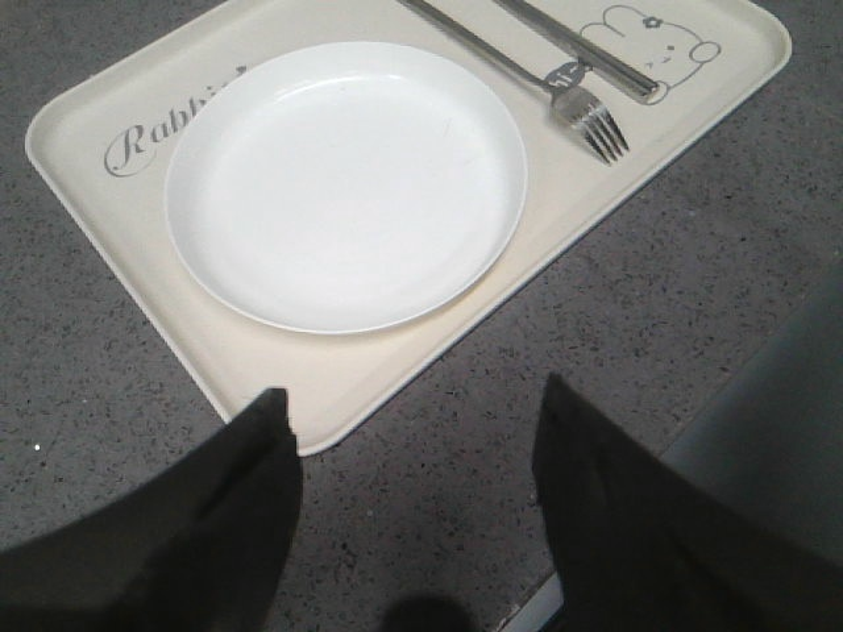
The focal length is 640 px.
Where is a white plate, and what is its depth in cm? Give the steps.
Position in the image: (347, 187)
Opposite edges: (165, 187), (526, 187)
Span in pixels = 526 - 165 = 361 px
Physical span ~ 18.4 cm
Depth = focal length * physical span / span in pixels = 640 * 18.4 / 361 = 32.6 cm
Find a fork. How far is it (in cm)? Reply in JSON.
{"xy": [581, 111], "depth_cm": 34.6}
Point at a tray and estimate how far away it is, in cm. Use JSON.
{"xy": [100, 144], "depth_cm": 37.1}
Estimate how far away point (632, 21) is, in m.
0.397
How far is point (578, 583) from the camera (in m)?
0.100
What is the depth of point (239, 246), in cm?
33.2
